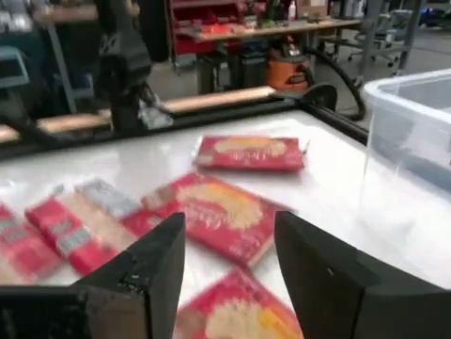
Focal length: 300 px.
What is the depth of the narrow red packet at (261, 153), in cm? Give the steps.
Physical span ≈ 15.2 cm
Opposite edges: (199, 150), (302, 155)
Span in pixels = √((302 - 199)² + (155 - 150)²) = 103 px
Depth = focal length · physical span / span in pixels = 300 · 15.2 / 103 = 44.3 cm
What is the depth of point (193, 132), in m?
0.557
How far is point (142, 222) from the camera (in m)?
0.333
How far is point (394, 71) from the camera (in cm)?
313.3
